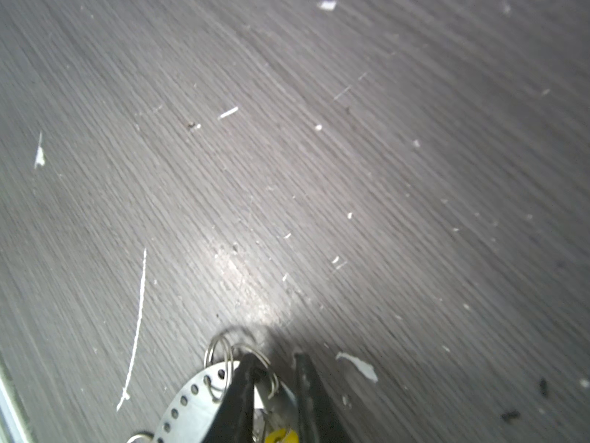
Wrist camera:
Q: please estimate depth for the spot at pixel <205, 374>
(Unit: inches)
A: I'd say 4 in.
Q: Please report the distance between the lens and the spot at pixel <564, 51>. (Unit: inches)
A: Close to 3 in.
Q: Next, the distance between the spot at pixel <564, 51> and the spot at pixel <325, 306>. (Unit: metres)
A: Approximately 0.11 m.
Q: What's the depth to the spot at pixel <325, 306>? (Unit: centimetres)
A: Approximately 10 cm.
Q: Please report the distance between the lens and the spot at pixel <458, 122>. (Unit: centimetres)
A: The camera is 9 cm from the spot at pixel <458, 122>.
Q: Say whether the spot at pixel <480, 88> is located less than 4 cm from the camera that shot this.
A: no
